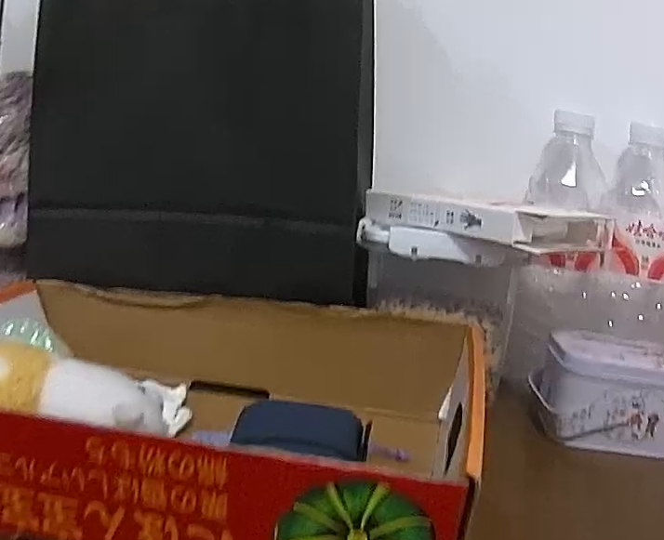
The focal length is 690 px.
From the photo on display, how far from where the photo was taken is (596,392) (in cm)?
42.9

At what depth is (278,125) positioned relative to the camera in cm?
45.8

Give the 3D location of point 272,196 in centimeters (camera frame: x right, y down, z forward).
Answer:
(-4.0, -5.0, 46.7)

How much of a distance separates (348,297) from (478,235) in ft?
0.322

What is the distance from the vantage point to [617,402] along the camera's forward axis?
0.425 metres

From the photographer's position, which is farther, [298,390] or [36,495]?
[298,390]

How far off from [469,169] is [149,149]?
0.827 ft

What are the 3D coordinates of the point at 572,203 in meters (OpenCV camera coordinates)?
(0.182, -0.057, 0.504)

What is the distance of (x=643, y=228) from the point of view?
0.490 meters

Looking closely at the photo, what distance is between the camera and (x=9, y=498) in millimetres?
263

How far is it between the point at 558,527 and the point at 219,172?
31.3 centimetres

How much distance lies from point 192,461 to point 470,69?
1.374 ft

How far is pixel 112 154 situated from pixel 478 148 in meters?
0.284

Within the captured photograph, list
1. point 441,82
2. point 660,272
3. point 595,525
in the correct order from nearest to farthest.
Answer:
point 595,525, point 660,272, point 441,82

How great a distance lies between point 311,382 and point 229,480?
22.8 centimetres

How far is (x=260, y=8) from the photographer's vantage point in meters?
0.448

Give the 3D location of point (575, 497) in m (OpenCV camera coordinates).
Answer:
(0.142, 0.123, 0.363)

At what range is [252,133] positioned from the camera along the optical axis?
1.521 ft

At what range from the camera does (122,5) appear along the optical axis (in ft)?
1.539

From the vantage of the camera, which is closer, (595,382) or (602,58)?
(595,382)

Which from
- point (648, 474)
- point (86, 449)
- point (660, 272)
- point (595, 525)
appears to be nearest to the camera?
point (86, 449)

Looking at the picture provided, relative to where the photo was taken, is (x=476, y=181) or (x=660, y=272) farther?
(x=476, y=181)

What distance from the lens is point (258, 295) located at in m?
0.478
